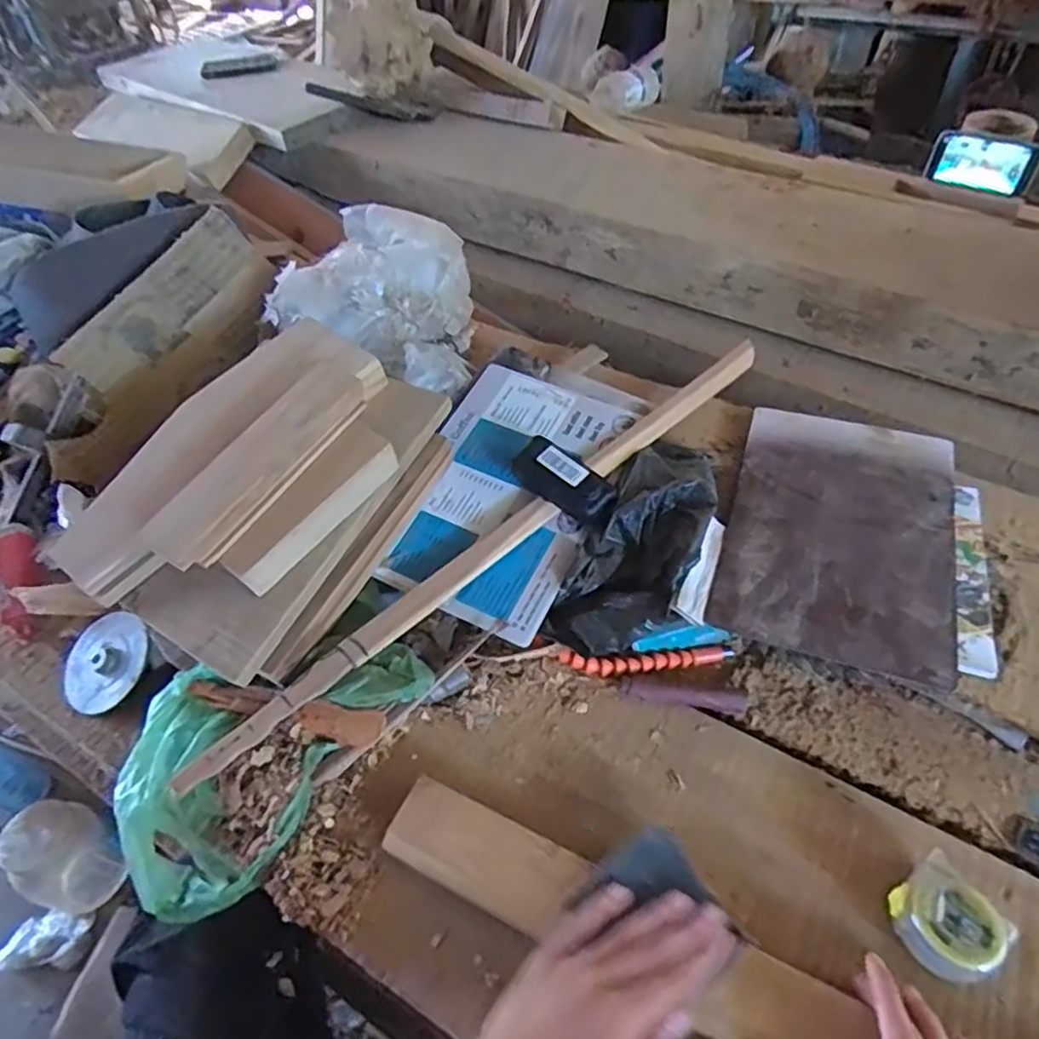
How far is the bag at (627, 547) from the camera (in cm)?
66.2
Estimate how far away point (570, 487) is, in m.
0.67
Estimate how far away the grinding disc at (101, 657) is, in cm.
63.7
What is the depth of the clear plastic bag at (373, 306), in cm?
81.7
